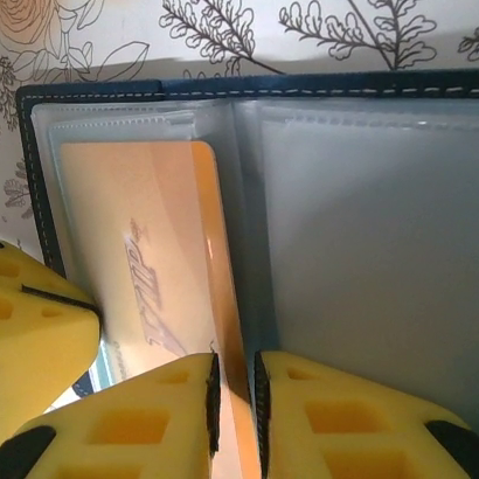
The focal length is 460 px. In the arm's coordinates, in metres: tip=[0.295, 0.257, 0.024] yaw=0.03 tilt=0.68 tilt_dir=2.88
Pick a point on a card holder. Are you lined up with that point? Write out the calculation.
Card holder: pixel (414, 221)
Spot straight below the gripper: (238, 372)
Gap right in the image ≈ 0.031 m
Gap up in the image ≈ 0.038 m
Image right, in the arm's axes = (cos(yaw), sin(yaw)) = (cos(0.03), sin(0.03)) = (1.000, 0.030)
Image up, in the arm's axes = (-sin(yaw), cos(yaw)) = (-0.030, 1.000)
Move = gap right × image right + gap up × image up = 0.031 × (1.000, 0.030) + 0.038 × (-0.030, 1.000) = (0.030, 0.039) m
Goal = tip + move = (0.295, 0.257) + (0.030, 0.039) = (0.325, 0.296) m
Length of the move = √(0.030² + 0.039²) = 0.049 m
Lined up (within 0.02 m)? 0.049 ≥ 0.02, so no
